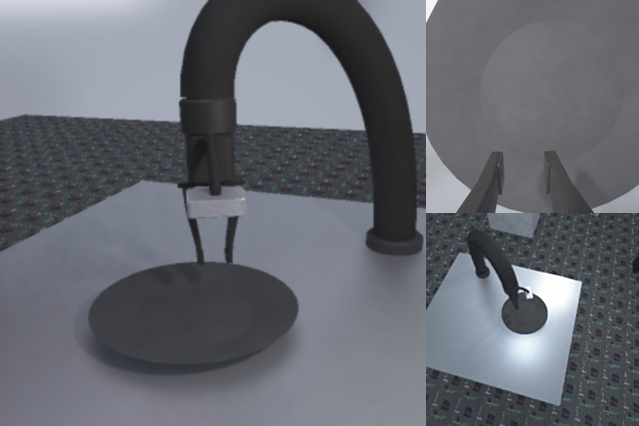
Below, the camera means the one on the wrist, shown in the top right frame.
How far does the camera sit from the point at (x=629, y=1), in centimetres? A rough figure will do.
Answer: Approx. 13 cm
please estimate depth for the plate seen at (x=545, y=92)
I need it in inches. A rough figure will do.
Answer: Approx. 6 in
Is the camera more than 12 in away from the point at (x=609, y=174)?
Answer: No
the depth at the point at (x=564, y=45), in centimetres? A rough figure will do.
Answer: Approx. 14 cm
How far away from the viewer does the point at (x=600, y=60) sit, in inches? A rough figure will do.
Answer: Approx. 6 in
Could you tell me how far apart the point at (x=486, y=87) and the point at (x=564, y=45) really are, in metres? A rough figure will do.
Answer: Approx. 0.09 m
